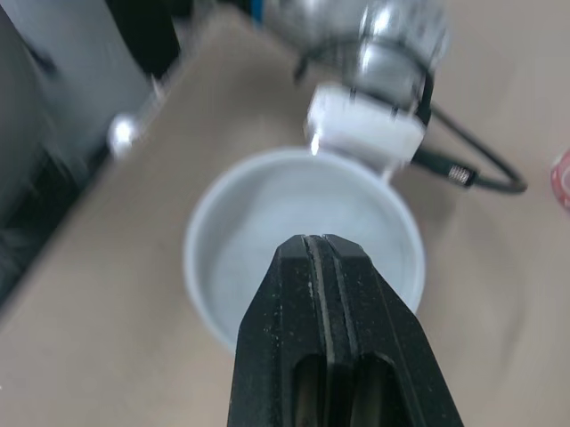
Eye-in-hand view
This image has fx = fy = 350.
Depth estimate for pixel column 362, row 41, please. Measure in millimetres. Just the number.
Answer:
198
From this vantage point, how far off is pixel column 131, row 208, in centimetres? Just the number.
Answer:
25.7
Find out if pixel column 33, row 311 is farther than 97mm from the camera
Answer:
Yes.
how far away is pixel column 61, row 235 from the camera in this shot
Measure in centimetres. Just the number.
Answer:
25.1
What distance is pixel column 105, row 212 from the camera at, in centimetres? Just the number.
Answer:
25.6
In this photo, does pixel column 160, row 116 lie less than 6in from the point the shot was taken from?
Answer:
No.
